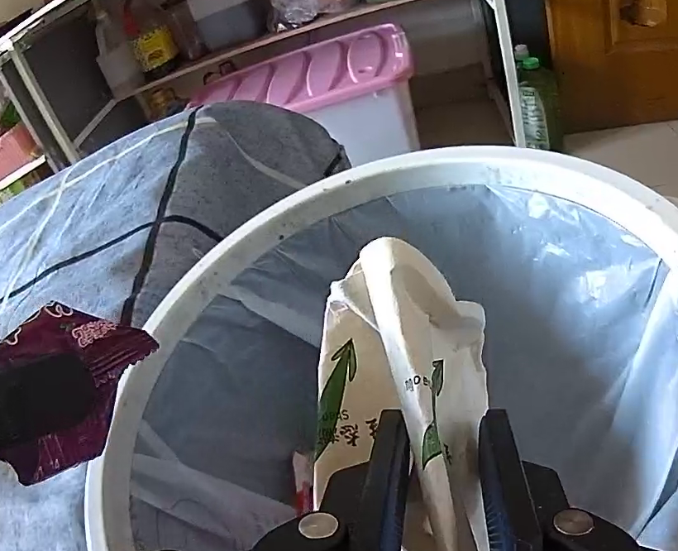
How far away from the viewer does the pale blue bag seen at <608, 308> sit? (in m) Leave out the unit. 0.184
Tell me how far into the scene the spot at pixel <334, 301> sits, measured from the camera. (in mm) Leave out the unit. 140
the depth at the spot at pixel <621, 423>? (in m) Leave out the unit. 0.177
